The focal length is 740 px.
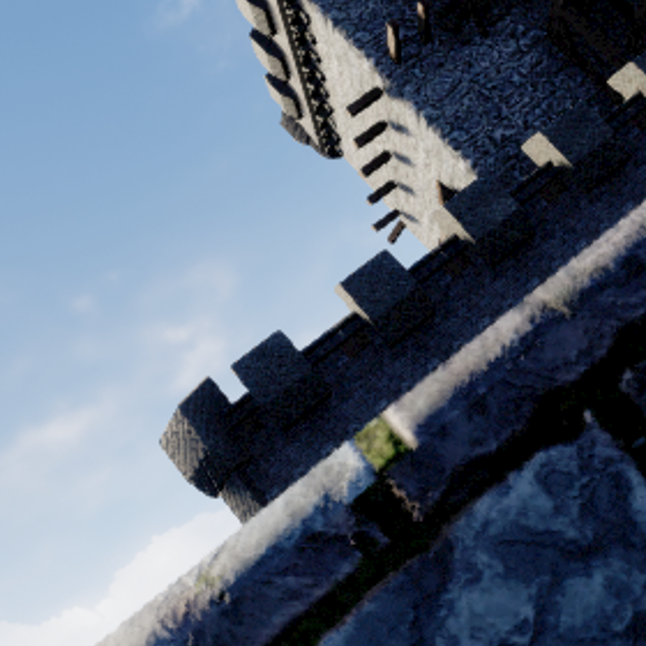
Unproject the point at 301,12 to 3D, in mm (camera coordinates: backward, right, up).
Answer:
(-27962, -471, 10720)

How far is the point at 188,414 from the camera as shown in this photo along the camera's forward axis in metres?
16.4

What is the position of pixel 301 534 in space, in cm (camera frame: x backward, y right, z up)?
(-55, -1, -16)

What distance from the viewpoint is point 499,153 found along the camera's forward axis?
23.7 m

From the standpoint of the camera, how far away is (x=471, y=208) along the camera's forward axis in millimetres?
16989

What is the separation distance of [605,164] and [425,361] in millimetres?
6350

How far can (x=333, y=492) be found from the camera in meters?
0.56

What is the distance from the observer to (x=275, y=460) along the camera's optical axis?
53.1 ft

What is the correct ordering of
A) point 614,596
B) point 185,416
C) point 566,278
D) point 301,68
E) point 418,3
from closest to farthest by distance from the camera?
point 614,596 → point 566,278 → point 185,416 → point 418,3 → point 301,68

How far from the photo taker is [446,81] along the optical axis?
82.0ft

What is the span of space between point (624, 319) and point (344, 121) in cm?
3256

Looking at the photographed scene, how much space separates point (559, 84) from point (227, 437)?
53.4 feet

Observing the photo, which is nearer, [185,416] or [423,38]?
[185,416]

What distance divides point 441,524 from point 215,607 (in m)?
0.17

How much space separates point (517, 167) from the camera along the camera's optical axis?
923 inches

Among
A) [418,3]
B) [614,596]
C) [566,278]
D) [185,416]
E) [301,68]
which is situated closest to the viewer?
[614,596]

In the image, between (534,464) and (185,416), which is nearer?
(534,464)

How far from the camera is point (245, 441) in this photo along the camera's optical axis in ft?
54.0

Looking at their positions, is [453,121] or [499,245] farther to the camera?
[453,121]

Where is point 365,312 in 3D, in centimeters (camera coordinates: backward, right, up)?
(-1651, 103, 17)

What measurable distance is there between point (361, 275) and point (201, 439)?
16.2ft

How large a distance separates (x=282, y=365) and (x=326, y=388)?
1.06m

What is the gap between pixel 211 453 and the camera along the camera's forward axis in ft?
52.7
